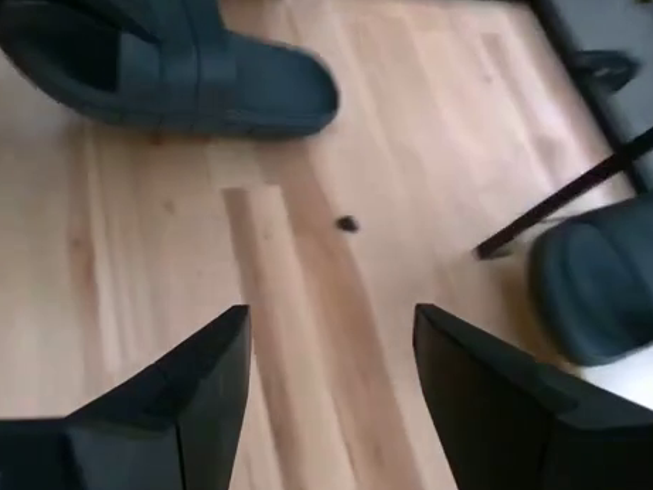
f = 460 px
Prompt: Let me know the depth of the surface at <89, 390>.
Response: 24.7 centimetres.

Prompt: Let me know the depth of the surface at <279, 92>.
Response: 31.6 centimetres.

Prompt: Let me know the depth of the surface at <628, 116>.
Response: 50.3 centimetres.

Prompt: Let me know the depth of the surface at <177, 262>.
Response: 29.3 centimetres.

